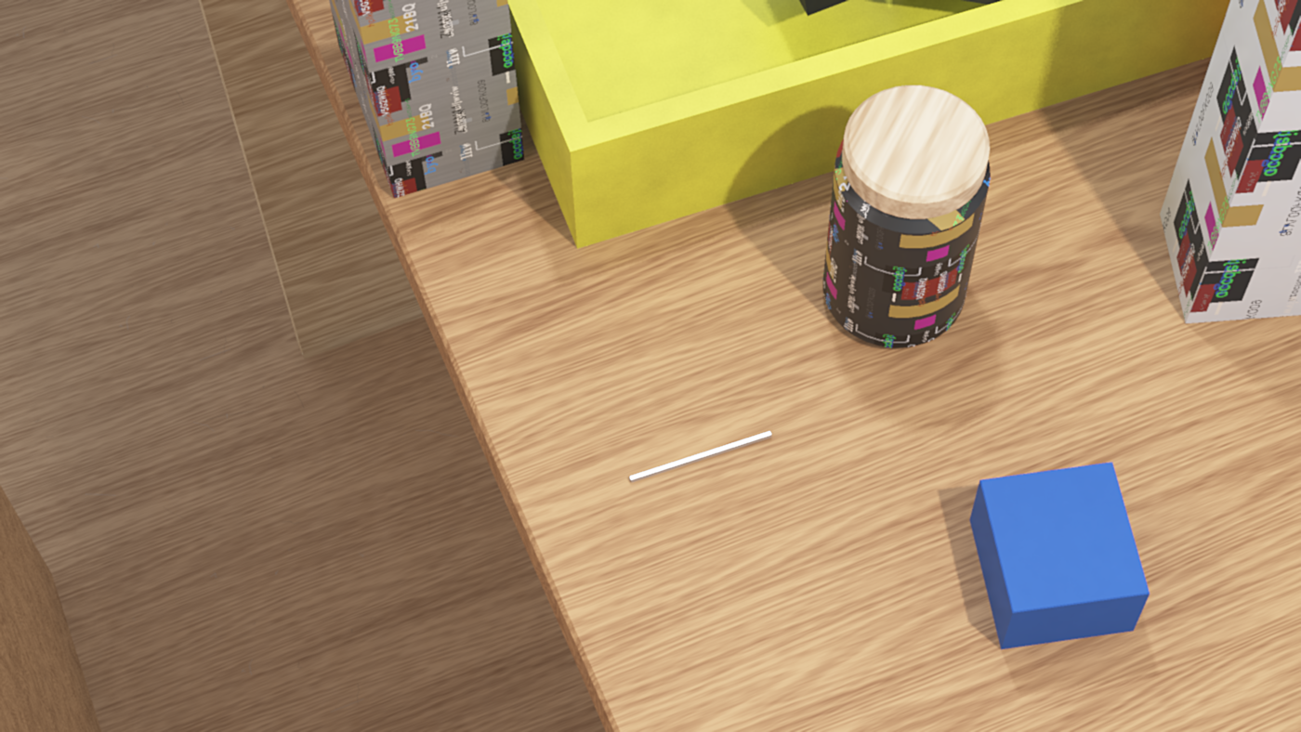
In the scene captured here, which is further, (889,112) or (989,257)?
(989,257)

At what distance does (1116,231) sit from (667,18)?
0.238m

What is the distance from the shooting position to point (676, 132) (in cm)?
95.7

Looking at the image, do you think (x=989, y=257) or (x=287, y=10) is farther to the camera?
(x=287, y=10)

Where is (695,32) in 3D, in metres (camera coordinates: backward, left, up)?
(-1.065, -0.022, 0.160)

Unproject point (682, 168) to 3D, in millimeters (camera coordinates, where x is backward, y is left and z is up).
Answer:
(-982, -14, 87)

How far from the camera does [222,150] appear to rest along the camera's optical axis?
2.202 m

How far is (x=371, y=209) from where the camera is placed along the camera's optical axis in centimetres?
192.8

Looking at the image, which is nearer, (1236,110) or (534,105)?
(1236,110)

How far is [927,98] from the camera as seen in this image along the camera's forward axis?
2.962 ft

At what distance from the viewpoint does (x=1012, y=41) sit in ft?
3.242

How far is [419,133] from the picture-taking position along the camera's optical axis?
3.237 feet

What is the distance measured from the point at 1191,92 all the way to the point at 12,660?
88.1cm

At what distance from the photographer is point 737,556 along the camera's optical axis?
36.55 inches

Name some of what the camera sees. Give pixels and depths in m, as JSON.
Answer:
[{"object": "jar", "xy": [905, 215], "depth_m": 0.888}]

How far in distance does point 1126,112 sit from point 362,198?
988 mm

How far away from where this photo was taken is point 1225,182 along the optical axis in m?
0.907

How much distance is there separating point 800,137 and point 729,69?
0.253 feet
